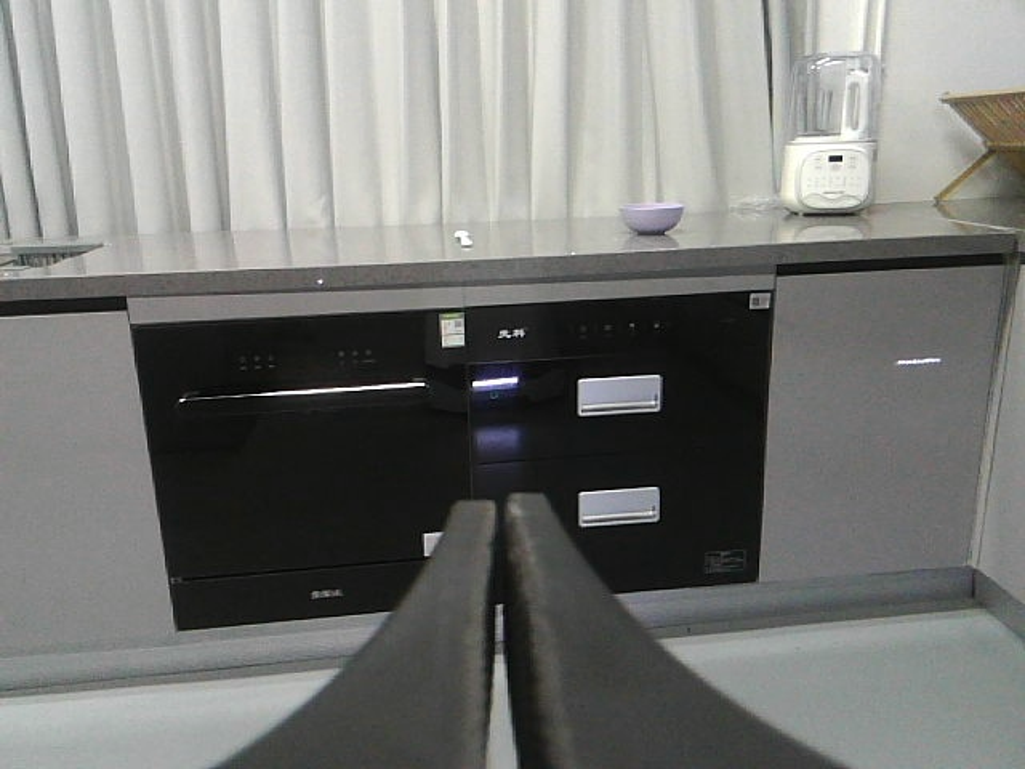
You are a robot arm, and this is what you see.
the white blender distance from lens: 1.84 meters
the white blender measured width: 0.22 meters
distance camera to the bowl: 1.61 meters
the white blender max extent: 0.36 meters
